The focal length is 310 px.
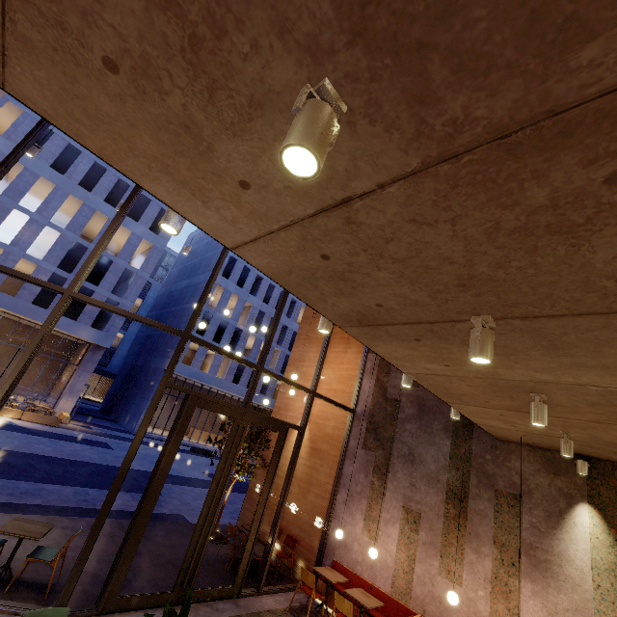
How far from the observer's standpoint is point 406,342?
10.8 ft

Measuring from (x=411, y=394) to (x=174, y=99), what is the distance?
897 cm

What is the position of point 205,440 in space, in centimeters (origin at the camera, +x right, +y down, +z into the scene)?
(-1206, 1546, 3625)

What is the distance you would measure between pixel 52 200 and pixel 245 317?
19.8 m

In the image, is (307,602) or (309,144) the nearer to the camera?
(309,144)

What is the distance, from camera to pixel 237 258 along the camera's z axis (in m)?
35.4

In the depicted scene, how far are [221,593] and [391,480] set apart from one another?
4.58 meters

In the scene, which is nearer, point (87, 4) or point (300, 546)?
point (87, 4)

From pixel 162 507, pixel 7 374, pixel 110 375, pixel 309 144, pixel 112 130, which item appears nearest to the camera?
pixel 309 144

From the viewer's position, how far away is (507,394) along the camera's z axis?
391 cm

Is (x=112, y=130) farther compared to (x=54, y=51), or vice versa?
(x=112, y=130)

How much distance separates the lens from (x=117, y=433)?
24.9 meters

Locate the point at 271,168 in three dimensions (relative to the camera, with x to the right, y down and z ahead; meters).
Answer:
(-0.19, -0.74, 1.62)

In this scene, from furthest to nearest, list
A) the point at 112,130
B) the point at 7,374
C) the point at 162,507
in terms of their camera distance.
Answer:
the point at 7,374
the point at 162,507
the point at 112,130

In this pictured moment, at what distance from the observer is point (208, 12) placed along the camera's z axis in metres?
1.06

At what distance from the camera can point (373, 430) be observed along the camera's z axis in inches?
360

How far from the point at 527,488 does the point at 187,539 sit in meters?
8.68

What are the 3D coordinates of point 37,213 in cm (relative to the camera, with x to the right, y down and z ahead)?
(-2047, -716, 2327)

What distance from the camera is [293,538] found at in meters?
8.71

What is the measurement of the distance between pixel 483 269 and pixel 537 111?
0.97 m

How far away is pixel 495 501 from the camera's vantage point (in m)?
6.55

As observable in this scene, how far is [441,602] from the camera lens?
6.38m

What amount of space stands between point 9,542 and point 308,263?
8508 millimetres
